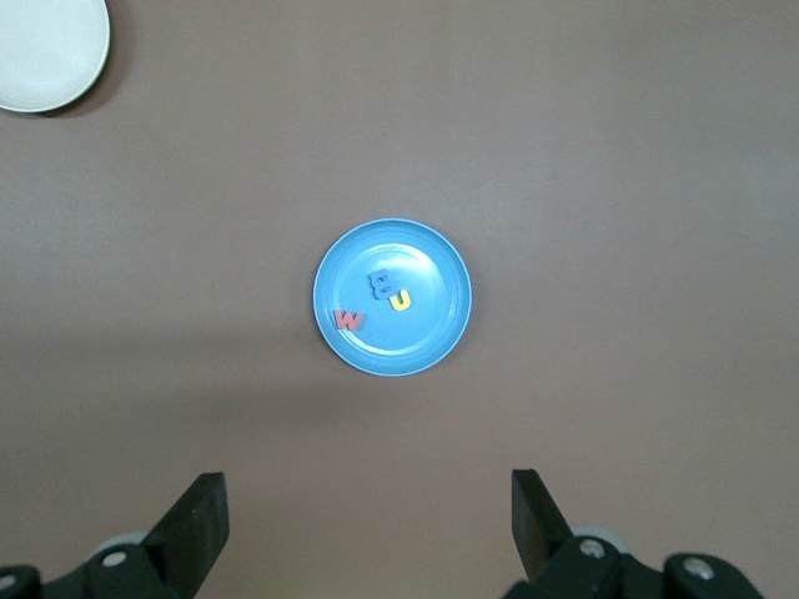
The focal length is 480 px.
[request] Would the cream-white plate at x=54, y=40 appear on the right or left if this photo were shown mirrored?
[reply] right
[request] If the left and right halves of the photo were swapped, would the part of the cream-white plate at x=54, y=40 end up in the left half?
[reply] no
